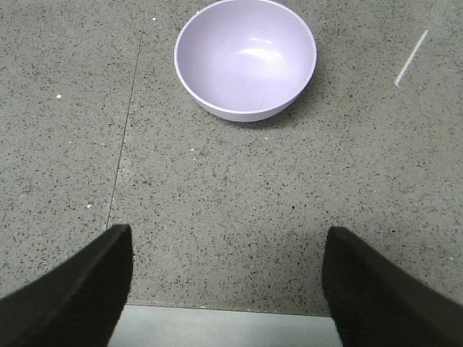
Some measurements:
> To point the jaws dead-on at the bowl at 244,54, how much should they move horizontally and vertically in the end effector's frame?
Right 1.6 cm; up 4.0 cm
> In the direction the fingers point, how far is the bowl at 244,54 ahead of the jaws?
Around 30.4 cm
